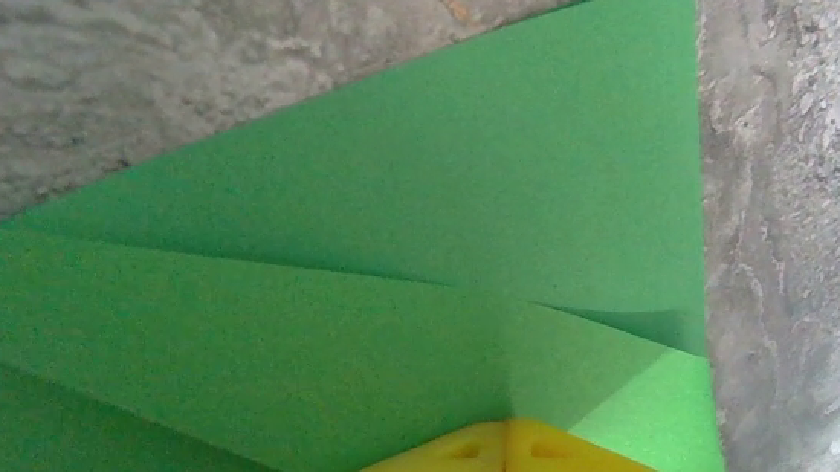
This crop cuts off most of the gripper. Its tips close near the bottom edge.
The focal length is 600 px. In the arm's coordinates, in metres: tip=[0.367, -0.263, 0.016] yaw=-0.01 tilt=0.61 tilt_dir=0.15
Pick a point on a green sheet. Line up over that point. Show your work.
Green sheet: pixel (448, 243)
Going straight down, the gripper lands at: (497, 451)
Gap right in the picture ≈ -0.009 m
Gap up in the picture ≈ 0.038 m
Picture right, in the arm's axes = (cos(yaw), sin(yaw)) = (cos(-0.01), sin(-0.01)) = (1.000, -0.010)
Picture up, in the arm's axes = (-sin(yaw), cos(yaw)) = (0.010, 1.000)
Move = gap right × picture right + gap up × picture up = -0.009 × (1.000, -0.010) + 0.038 × (0.010, 1.000) = (-0.009, 0.038) m
New position = tip + move = (0.367, -0.263) + (-0.009, 0.038) = (0.358, -0.225) m
Length of the move = √((-0.009)² + 0.038²) = 0.039 m
Lined up to begin with (within 0.02 m)? 0.039 ≥ 0.02, so no
